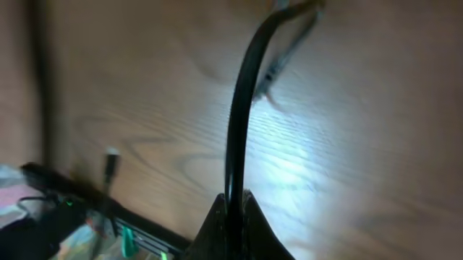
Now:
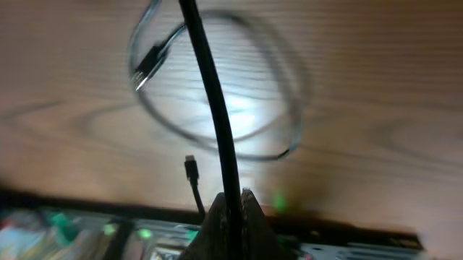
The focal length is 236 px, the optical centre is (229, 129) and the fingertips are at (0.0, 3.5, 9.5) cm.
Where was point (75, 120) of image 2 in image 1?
[176, 158]
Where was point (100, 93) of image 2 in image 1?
[201, 142]
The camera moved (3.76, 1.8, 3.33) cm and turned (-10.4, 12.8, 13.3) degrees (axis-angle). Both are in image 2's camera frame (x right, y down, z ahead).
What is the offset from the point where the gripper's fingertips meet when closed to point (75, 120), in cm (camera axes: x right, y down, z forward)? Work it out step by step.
In image 1: (176, 158)
Lens distortion: small
Corrected for the turn = (176, 158) rotated by (10.4, -12.8, -13.3) degrees = (122, 134)
Disparity in x = 122 - 75 = 47 px
Pixels from centre = 122 - 229 = -107 px
Depth = (focal length × move right - pixels from centre × move ahead) / disparity = (236 × 3.76 - (-107) × 3.33) / 47 = (887.36 - (-356.31)) / 47 = 1243.67 / 47 = 26.5 cm
Right of the camera ≈ -17.5 cm
Down from the camera ≈ -1.0 cm
Offset = (right, down, depth) - fingertips = (-17.5, -1.0, 26.5) - (0.0, 3.5, 9.5) = (-17.5, -4.5, 17.0) cm
Between the fingers? no
